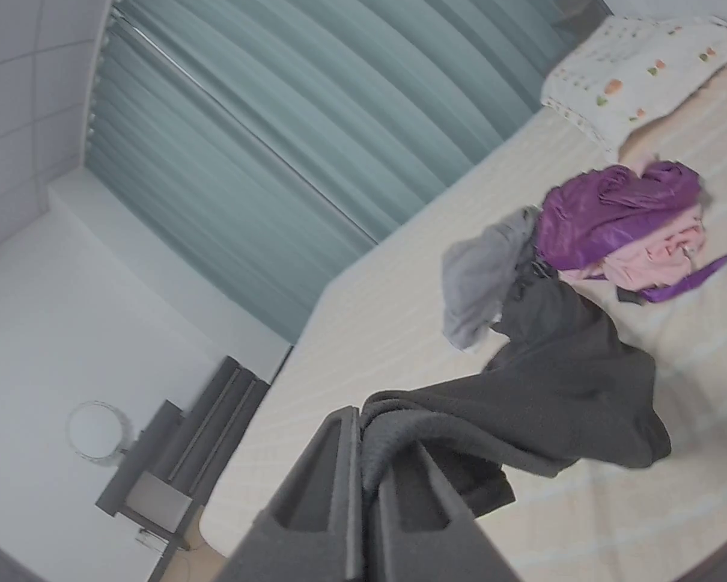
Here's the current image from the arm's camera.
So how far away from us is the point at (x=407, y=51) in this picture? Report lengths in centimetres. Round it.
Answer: about 121 centimetres
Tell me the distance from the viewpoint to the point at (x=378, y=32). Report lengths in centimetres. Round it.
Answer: about 117 centimetres
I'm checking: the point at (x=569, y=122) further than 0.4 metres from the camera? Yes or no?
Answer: yes
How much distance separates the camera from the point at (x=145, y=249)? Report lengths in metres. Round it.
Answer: about 2.49 metres
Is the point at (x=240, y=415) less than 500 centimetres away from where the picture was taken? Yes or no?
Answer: yes
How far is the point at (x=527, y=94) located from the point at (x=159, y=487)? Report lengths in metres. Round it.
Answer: about 3.61 metres
